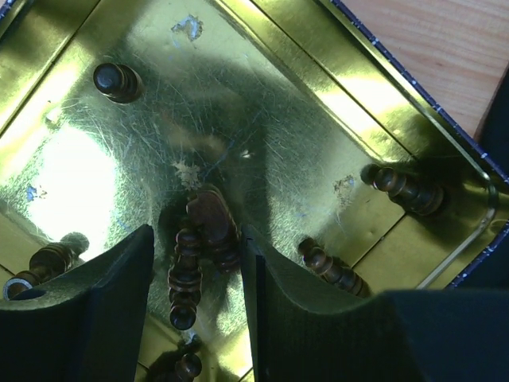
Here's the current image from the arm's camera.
the gold tin at <75, 159> lateral displacement from the gripper axis - left 2.2 inches
forward reach from the fingertips to the gold tin at <75, 159> - 1.2 inches
